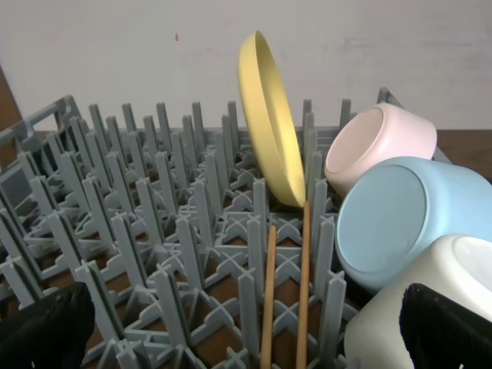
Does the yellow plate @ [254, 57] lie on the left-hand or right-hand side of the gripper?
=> right
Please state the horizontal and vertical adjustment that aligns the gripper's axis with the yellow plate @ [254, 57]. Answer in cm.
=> right: 1.0 centimetres, up: 4.6 centimetres
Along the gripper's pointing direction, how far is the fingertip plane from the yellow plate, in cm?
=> 22.1 centimetres
